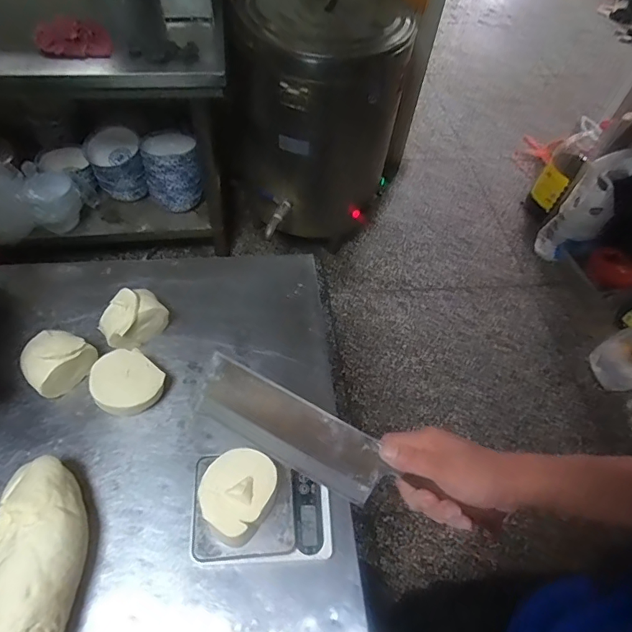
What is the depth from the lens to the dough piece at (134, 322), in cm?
72.7
